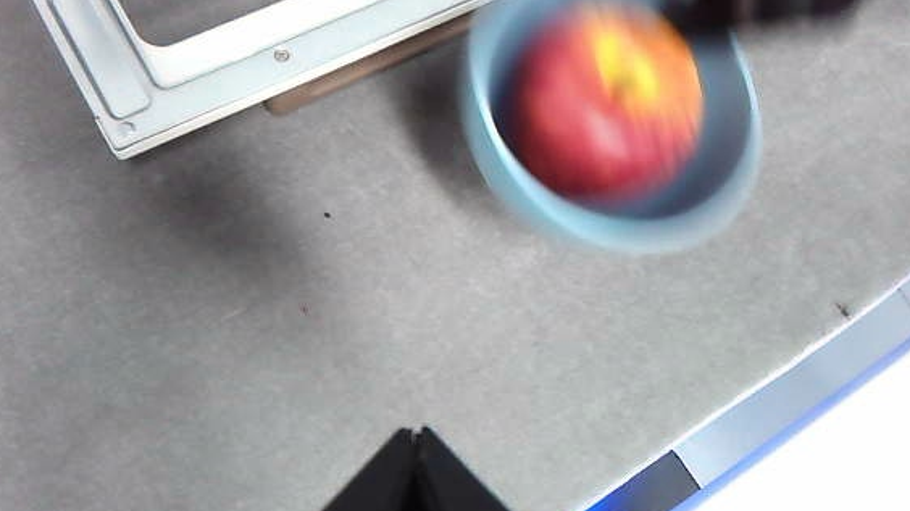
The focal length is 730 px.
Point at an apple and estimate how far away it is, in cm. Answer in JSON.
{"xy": [604, 121], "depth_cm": 31.1}
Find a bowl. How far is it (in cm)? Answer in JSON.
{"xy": [676, 218], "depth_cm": 31.6}
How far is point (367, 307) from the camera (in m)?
0.349
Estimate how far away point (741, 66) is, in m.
0.338
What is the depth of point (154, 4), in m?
0.378
